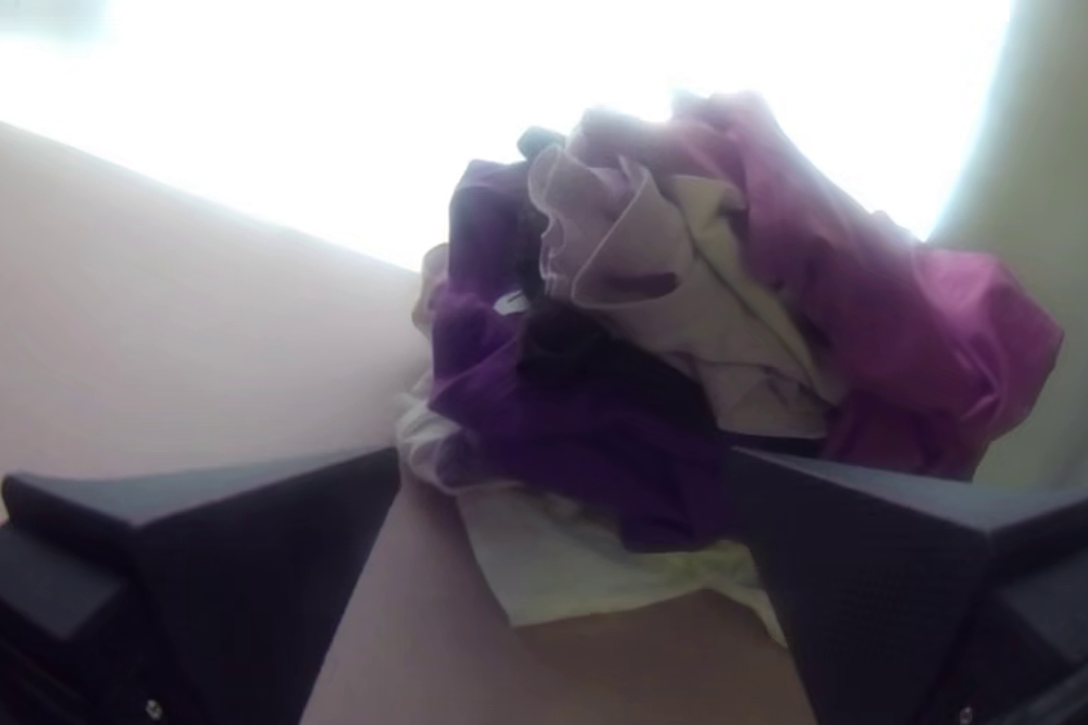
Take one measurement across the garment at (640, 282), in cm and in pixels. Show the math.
Actual span ≈ 17.7 cm
Endpoints: (534, 160), (772, 434)
Apparent span = √((772 - 534)² + (434 - 160)²) = 363 px
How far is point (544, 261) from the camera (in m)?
0.238
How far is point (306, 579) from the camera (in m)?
0.069
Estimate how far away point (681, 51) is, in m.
0.585
